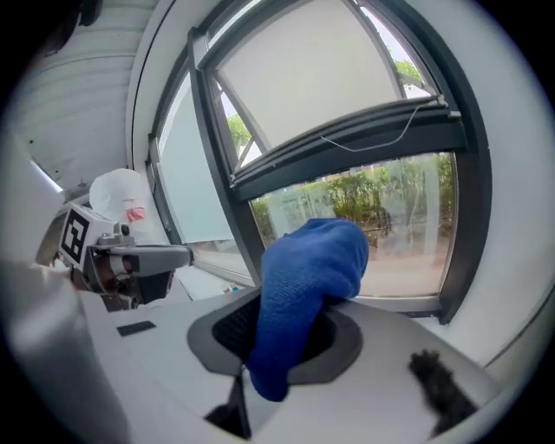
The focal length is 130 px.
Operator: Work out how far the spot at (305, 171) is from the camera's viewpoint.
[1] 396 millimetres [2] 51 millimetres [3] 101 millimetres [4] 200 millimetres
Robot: [1]
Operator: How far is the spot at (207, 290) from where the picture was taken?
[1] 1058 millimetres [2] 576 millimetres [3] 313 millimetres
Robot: [1]
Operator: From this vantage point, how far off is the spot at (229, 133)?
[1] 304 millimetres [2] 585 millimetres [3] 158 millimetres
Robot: [2]
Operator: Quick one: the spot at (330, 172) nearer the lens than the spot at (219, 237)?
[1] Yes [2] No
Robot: [1]
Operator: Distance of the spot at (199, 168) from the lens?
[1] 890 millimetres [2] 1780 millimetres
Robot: [1]
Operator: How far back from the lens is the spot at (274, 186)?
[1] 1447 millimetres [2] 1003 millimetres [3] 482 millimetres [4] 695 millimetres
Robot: [3]
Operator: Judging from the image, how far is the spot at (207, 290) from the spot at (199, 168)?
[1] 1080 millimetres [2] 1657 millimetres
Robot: [1]
